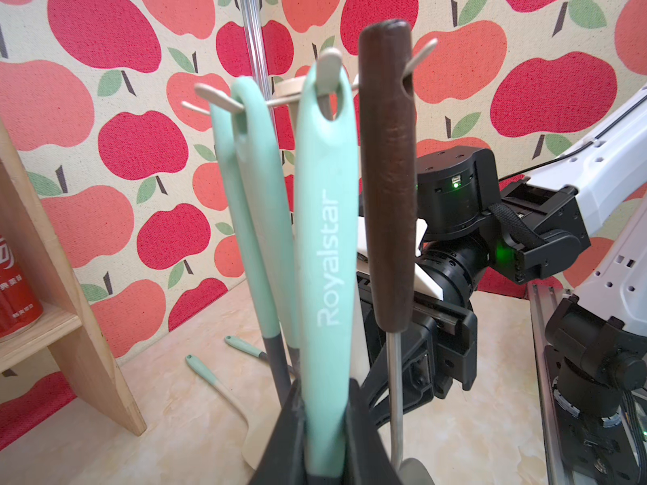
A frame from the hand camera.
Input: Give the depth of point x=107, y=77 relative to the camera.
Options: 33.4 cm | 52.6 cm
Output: 52.6 cm
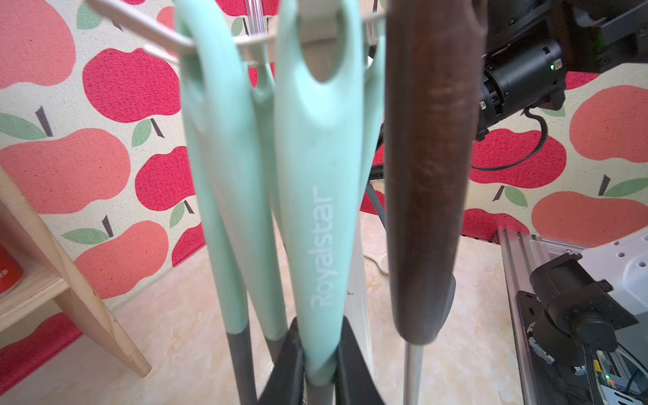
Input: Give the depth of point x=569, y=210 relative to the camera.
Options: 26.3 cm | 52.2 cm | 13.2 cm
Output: 52.2 cm
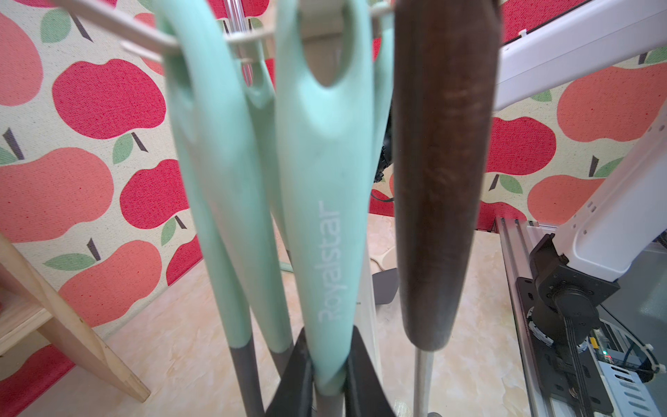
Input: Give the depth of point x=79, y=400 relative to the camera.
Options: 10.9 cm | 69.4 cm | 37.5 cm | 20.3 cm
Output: 37.5 cm
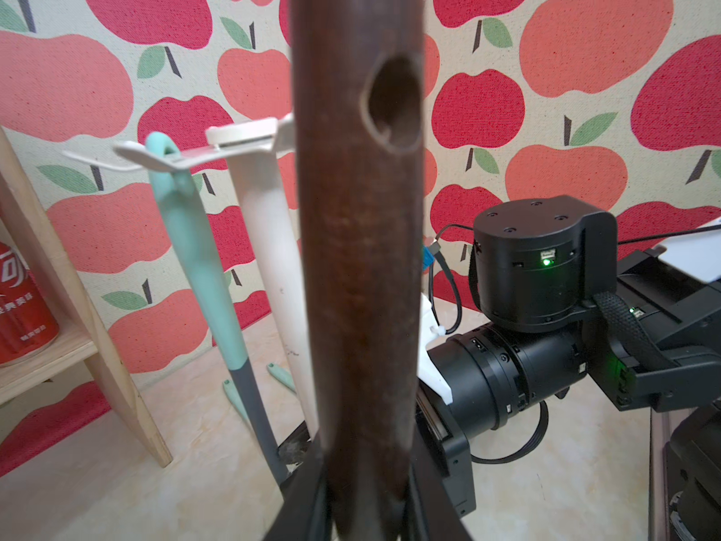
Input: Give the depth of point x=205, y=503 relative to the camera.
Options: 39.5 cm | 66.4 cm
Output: 39.5 cm
